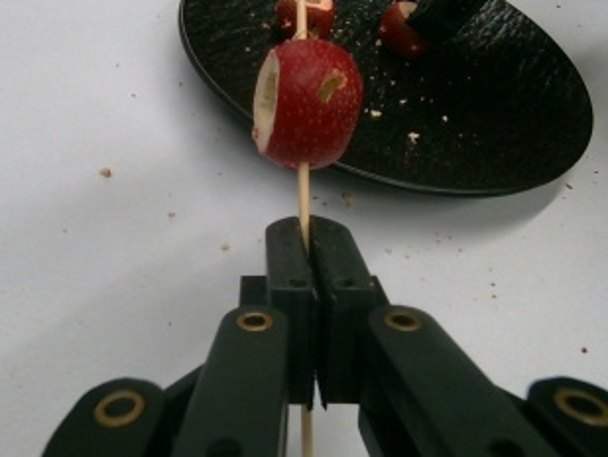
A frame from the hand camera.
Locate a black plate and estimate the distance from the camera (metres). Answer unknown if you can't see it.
x=492, y=101, 0.23 metres

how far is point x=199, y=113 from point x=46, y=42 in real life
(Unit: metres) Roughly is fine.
About 0.09 metres

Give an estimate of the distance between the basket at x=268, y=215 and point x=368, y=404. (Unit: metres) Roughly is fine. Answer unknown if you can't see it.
unknown

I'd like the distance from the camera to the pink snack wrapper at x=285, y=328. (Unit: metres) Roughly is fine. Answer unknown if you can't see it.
unknown

